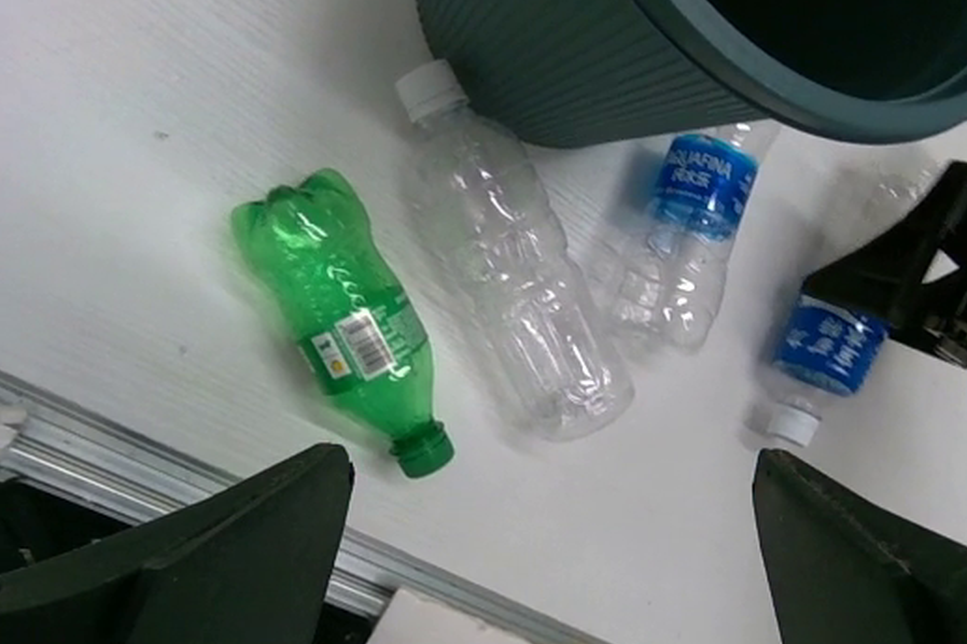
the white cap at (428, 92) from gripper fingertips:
0.285 m
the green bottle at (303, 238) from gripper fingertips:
0.239 m
